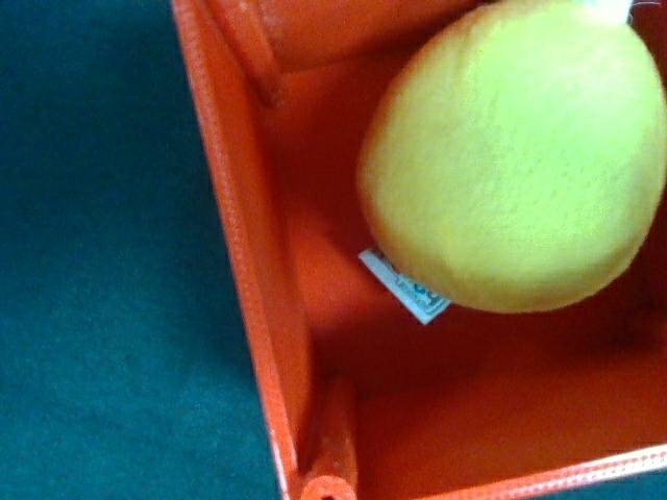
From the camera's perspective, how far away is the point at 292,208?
174 millimetres

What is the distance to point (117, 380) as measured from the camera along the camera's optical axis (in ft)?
0.60

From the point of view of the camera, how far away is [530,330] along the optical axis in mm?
172

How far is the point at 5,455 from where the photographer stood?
0.18m

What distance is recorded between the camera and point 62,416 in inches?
7.18

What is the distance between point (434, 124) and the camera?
0.11 metres

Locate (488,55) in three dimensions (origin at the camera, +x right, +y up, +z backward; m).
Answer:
(0.026, 0.034, -0.109)

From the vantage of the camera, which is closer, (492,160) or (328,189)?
(492,160)

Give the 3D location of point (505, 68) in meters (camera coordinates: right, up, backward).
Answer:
(0.029, 0.031, -0.109)

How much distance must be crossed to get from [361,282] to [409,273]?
0.04 m

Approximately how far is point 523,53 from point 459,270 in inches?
1.57

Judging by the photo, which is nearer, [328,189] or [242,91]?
[242,91]

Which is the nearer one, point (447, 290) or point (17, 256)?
point (447, 290)

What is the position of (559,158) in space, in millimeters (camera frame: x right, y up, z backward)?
(38, 16, -107)

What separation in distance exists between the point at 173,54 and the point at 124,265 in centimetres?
6.2

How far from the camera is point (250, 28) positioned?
0.12 metres

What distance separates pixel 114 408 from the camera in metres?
0.18

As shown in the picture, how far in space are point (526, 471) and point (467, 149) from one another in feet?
0.18

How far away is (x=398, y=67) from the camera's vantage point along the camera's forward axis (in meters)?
0.17

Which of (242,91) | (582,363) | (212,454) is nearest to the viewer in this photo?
(242,91)

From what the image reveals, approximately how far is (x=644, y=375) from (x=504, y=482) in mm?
55

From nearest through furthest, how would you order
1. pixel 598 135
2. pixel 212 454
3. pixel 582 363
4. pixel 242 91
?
pixel 598 135 → pixel 242 91 → pixel 582 363 → pixel 212 454

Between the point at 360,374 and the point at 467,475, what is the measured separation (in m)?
0.07
